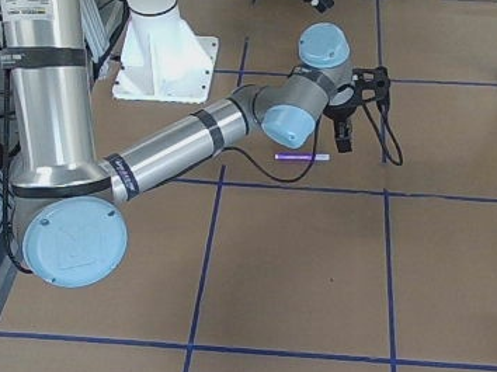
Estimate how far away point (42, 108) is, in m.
0.595
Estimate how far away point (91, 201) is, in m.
0.610
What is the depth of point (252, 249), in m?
1.151
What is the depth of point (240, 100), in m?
0.897
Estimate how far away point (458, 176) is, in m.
1.269
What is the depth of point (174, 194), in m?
1.232
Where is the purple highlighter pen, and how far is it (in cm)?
(292, 157), 129.2 cm
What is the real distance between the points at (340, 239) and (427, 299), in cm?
22.7
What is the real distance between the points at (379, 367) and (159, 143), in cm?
58.8
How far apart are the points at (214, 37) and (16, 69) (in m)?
1.029
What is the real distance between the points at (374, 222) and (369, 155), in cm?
20.3
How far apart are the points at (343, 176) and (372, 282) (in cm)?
29.0
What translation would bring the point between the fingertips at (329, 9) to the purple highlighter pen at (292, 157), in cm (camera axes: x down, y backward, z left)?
39.1, 5.4, 9.5
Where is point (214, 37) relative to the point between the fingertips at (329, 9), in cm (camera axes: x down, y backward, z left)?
0.6, -21.0, 32.9
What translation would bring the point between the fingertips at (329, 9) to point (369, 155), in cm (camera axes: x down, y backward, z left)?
38.2, 3.7, -10.0
